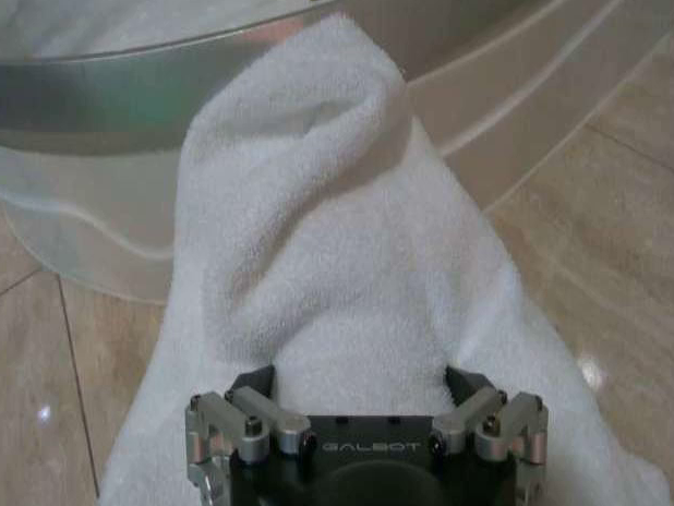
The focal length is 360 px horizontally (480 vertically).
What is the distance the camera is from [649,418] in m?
0.273

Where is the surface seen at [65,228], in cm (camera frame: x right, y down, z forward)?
(-26.2, -1.8, 34.4)

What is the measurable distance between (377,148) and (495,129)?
0.529ft

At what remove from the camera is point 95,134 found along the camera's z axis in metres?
0.271

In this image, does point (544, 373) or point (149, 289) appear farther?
point (149, 289)

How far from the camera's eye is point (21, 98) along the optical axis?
0.269 m

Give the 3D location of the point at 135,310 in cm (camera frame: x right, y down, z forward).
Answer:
(-22.5, 4.8, 39.5)

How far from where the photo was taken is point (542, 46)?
291mm

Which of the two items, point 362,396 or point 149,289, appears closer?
point 362,396

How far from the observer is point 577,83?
337mm

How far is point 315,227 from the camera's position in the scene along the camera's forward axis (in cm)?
19.1

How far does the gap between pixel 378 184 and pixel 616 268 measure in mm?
280

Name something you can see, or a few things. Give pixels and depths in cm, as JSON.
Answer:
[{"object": "towel", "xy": [338, 276], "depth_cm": 18.7}]

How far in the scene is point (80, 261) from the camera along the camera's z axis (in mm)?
379

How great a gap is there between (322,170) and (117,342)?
0.319 m

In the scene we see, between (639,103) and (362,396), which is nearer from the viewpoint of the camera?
(362,396)

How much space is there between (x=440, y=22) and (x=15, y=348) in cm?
50.4

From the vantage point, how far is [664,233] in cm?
34.7
